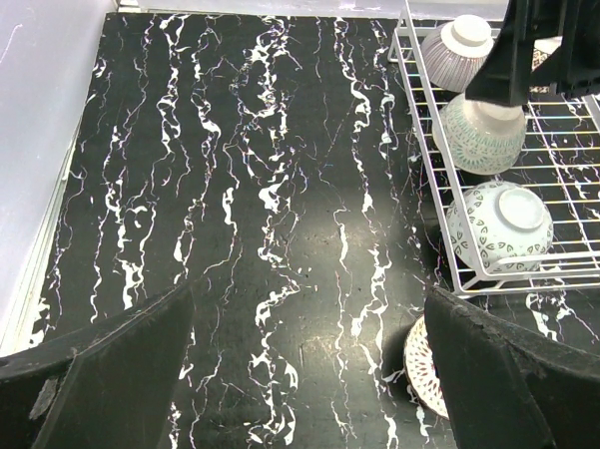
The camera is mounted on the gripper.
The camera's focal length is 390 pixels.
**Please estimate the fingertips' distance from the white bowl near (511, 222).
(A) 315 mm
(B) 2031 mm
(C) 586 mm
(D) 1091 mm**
A

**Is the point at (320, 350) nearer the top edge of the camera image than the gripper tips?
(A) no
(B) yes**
A

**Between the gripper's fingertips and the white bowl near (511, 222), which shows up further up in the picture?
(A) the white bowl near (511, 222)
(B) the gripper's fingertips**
A

